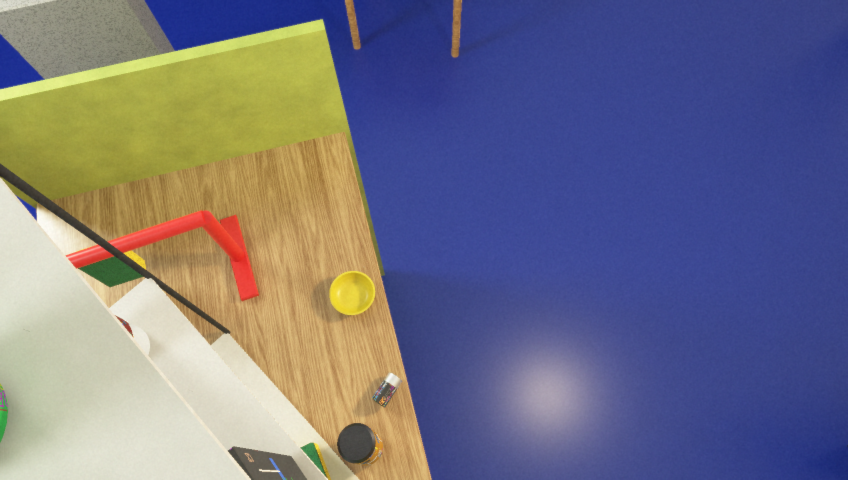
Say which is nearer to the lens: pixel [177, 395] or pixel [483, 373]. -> pixel [177, 395]
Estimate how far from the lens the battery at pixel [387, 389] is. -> 957 millimeters
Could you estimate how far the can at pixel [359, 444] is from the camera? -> 824 millimeters
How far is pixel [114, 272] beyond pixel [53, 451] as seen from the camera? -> 575 millimeters
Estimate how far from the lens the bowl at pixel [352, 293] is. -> 1039 millimeters
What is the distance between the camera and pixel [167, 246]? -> 1082 millimeters
